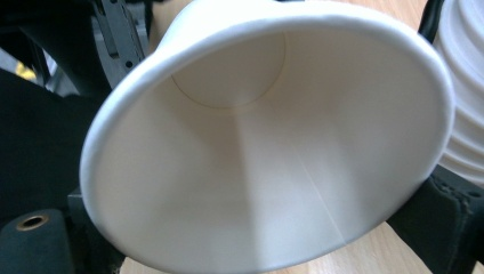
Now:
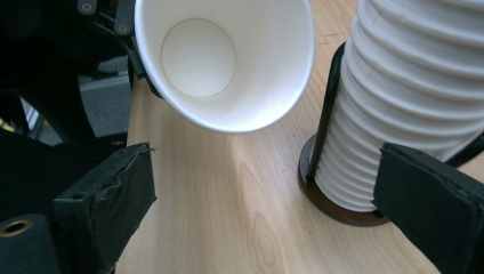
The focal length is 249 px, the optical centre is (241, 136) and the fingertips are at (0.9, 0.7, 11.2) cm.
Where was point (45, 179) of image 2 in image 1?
[50, 133]
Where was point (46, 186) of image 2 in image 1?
[49, 140]
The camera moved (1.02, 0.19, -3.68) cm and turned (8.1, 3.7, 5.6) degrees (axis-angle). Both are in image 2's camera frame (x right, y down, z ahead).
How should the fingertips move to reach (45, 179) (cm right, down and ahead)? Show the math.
Same point in image 1: (50, 133)
Lens distortion: small
Without the rotation = (50, 133) rotated by (-8.1, -3.7, -5.6) degrees = (23, 190)
Shift in x = 23 - 45 = -22 px
Pixels from centre = 23 - 241 = -218 px
Depth = (focal length * move right - pixels from centre * move ahead) / shift = (249 * 1.02 - (-218) * (-3.68)) / (-22) = (253.98 - 802.24) / (-22) = -548.26 / (-22) = 24.9 cm
Right of the camera ≈ -19.9 cm
Down from the camera ≈ 4.4 cm
Offset = (right, down, depth) - fingertips = (-19.9, 4.4, 24.9) - (0.9, 0.7, 11.2) = (-20.8, 3.7, 13.7) cm
Would closing now pinch that exact spot? no
